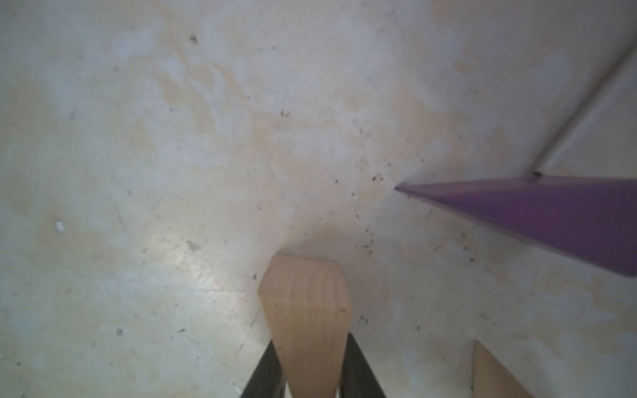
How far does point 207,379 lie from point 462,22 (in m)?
0.163

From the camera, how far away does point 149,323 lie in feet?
0.308

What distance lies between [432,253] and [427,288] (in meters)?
0.014

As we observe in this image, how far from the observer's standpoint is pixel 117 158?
0.081m

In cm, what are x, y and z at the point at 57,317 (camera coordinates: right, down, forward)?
(-10.7, 4.4, 9.3)

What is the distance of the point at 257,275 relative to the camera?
90mm

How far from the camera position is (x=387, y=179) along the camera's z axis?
83 mm

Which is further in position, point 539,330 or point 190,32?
point 539,330

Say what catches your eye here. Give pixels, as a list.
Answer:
- pale-wood wedge (307,309)
- purple wedge (552,214)

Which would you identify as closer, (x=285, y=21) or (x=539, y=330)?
(x=285, y=21)

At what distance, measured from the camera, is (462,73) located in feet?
0.252

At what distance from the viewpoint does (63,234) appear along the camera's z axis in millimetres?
86

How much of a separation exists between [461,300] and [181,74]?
0.132m

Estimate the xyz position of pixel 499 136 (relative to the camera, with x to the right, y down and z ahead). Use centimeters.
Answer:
(6.7, -2.3, 8.1)

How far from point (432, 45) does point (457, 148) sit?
34mm

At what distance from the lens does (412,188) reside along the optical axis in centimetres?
8.0

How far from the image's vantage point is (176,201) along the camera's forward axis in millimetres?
84
